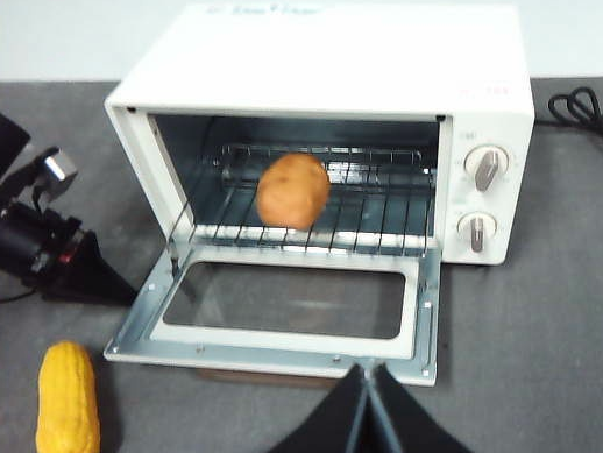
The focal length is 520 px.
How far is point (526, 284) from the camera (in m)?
0.56
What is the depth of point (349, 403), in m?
0.10
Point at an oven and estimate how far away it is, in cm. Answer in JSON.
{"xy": [340, 66], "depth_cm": 46.7}
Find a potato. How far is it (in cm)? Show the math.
Position in the image: (293, 189)
Endpoints: (288, 227), (297, 152)
Apparent size = √((297 - 288)² + (227 - 152)²) = 76 px
Real size ≈ 7.4 cm
Depth = focal length × real size / apparent size = 520 × 7.4 / 76 = 50.6 cm
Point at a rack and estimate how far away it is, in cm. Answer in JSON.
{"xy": [340, 212], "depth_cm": 60.0}
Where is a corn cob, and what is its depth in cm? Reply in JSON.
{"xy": [68, 407], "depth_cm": 42.8}
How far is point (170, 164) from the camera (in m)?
0.50
